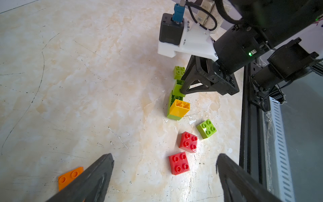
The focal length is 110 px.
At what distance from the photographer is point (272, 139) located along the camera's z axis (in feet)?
1.03

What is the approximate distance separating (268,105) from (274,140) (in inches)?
4.14

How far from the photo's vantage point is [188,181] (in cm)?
22.3

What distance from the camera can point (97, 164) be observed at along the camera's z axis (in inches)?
3.13

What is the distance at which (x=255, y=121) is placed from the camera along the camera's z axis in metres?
0.33

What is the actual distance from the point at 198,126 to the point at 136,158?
0.15m

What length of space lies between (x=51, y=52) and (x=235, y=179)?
1.353ft

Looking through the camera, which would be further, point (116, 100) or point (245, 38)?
point (116, 100)

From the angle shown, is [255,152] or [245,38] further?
[255,152]

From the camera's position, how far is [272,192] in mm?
248

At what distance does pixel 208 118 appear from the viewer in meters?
0.30

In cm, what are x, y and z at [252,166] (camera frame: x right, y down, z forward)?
(21.2, 15.5, 26.7)

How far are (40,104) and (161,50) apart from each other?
26.0 cm

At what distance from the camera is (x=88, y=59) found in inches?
11.63

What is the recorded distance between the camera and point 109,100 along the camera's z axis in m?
0.26

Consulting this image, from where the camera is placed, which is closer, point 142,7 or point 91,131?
point 91,131

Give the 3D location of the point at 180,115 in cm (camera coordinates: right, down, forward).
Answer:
(3.9, 3.9, 25.0)
